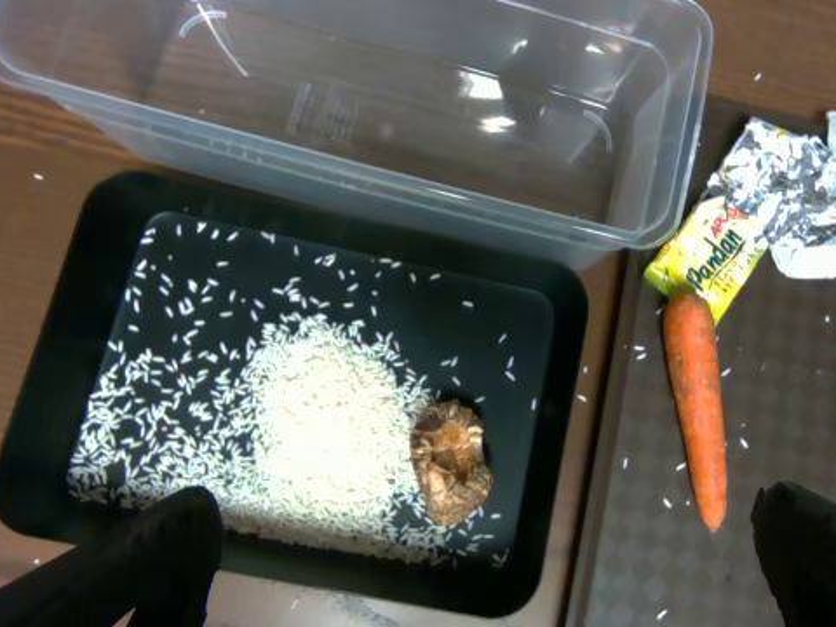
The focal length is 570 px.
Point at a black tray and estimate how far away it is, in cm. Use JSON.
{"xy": [563, 420], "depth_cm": 31.0}
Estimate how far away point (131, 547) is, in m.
0.073
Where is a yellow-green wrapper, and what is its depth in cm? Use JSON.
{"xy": [709, 262], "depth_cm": 34.5}
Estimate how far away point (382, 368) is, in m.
0.328
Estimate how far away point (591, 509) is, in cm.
32.6
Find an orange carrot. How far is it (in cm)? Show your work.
Location: (695, 399)
Edges: (684, 294), (713, 529)
Span in the image = sqrt((713 - 684)^2 + (529 - 294)^2) = 237 px
Physical span: about 13.5 cm
Distance from the camera = focal length * physical span / span in the image = 570 * 13.5 / 237 = 32.5 cm
